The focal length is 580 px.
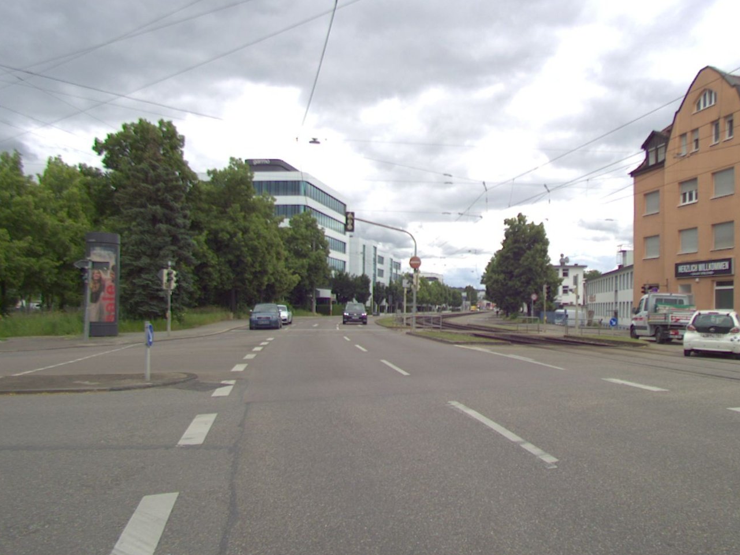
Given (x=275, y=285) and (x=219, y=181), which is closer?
(x=219, y=181)

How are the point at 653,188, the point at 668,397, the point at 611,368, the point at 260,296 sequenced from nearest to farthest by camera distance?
1. the point at 668,397
2. the point at 611,368
3. the point at 653,188
4. the point at 260,296

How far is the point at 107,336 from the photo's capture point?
1130 inches

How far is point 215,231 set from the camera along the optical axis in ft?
162

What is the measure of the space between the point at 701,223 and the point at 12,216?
51148mm

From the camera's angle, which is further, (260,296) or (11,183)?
(260,296)

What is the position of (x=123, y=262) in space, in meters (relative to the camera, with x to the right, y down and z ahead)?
(-13.87, -0.79, 34.57)

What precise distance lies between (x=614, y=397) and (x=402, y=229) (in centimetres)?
2320

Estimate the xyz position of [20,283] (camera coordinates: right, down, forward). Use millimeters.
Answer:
(-27801, 551, 49526)

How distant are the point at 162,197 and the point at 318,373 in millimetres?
28079

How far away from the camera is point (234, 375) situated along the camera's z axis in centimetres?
1079

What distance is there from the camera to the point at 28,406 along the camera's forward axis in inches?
338

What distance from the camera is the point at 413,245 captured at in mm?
30315

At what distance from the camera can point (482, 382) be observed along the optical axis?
29.7ft

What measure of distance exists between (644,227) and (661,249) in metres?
2.43

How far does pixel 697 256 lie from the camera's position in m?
34.9

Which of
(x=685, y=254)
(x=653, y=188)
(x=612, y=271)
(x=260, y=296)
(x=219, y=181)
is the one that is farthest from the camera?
(x=612, y=271)

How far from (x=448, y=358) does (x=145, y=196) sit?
27.8 metres

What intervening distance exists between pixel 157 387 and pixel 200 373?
1792 millimetres

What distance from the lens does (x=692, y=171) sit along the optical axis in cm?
3556

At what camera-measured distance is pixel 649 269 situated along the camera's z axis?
131 ft

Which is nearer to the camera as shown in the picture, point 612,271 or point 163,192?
point 163,192

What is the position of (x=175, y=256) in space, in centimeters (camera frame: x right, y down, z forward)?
(-1158, -122, 3631)
